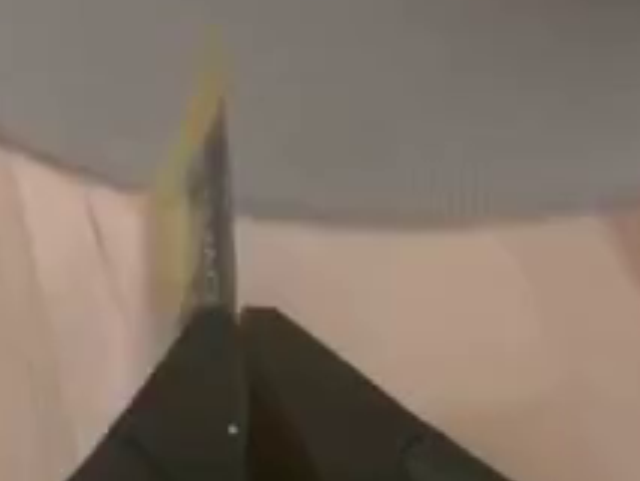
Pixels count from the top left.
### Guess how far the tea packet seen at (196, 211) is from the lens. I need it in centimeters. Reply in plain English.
The range from the camera to the tea packet seen at (196, 211) is 19.7 centimeters.

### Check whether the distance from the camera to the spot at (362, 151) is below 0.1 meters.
no

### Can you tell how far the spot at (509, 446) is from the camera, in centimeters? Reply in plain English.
Looking through the camera, the spot at (509, 446) is about 18.9 centimeters away.

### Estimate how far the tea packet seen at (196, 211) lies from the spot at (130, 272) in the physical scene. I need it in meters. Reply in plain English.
Going straight from the spot at (130, 272) to the tea packet seen at (196, 211) covers 0.018 meters.

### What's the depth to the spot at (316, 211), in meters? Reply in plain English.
The spot at (316, 211) is at a depth of 0.202 meters.

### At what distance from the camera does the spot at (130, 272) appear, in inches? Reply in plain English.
The z-distance from the camera to the spot at (130, 272) is 7.7 inches.

